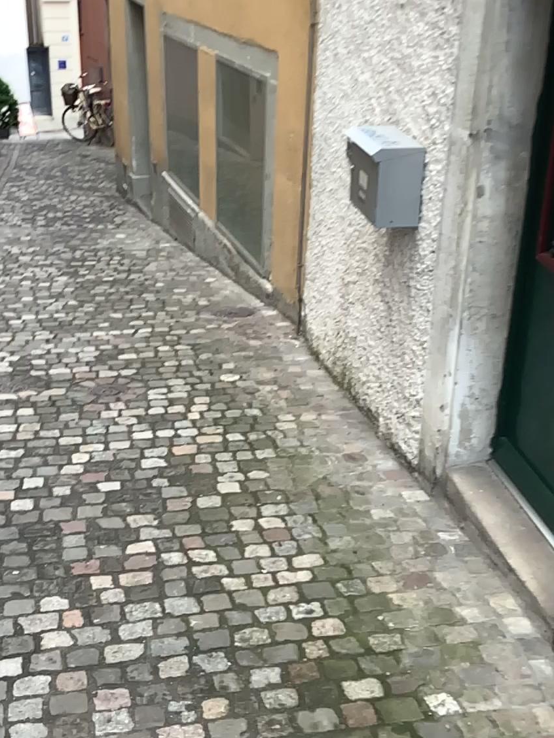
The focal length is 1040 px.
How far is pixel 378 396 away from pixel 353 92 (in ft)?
4.30

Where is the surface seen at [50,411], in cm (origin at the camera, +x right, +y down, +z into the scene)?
(-99, 19, 452)

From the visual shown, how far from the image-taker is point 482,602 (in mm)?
3002

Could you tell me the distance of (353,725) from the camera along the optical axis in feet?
8.07

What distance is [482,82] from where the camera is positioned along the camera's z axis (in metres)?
3.19

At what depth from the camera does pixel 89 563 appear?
10.7 ft

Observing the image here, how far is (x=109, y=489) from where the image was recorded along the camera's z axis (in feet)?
12.4

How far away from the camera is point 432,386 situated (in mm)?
3714

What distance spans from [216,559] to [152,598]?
1.00ft

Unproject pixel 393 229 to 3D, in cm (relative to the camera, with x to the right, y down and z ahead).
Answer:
(42, -50, 375)

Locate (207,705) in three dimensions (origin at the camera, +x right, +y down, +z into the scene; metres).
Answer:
(-0.17, 0.82, 2.53)

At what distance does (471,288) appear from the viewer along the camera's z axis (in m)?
3.47

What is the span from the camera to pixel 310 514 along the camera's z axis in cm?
359

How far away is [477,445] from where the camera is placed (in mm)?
3741

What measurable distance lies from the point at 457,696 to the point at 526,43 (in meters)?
1.85
